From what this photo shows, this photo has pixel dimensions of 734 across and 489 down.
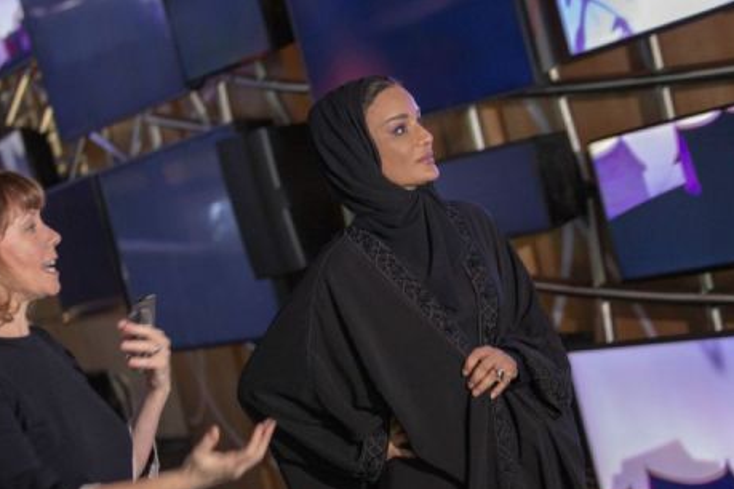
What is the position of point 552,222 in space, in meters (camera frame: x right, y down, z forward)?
(0.47, -0.05, 2.75)

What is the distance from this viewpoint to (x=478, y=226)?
2.04 metres

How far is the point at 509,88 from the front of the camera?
275cm

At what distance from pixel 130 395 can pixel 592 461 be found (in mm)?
3623

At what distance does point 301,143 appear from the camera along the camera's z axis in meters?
3.60

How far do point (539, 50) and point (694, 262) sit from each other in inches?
26.4

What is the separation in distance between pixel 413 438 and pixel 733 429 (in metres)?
0.92

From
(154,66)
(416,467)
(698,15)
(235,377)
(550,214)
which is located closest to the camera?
(416,467)

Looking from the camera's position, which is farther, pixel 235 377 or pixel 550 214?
pixel 235 377

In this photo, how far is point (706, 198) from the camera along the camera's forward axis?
7.86ft

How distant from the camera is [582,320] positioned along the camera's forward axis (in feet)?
10.1

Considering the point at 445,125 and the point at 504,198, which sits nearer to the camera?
the point at 504,198

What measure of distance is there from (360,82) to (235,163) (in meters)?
1.62

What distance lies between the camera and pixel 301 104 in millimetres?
4125

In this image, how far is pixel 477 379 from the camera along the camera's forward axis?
1.86 m

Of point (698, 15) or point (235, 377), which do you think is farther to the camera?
point (235, 377)

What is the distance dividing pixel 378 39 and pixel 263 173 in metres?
0.63

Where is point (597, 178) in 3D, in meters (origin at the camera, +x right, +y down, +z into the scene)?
(0.55, -0.16, 2.63)

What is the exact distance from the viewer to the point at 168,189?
4.18 metres

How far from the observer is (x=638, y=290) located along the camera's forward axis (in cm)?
282

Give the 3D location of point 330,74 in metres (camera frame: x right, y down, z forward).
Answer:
(-0.11, -0.51, 3.31)

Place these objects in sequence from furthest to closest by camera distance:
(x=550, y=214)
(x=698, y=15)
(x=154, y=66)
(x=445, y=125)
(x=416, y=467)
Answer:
1. (x=154, y=66)
2. (x=445, y=125)
3. (x=550, y=214)
4. (x=698, y=15)
5. (x=416, y=467)

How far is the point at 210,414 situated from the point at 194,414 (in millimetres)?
215
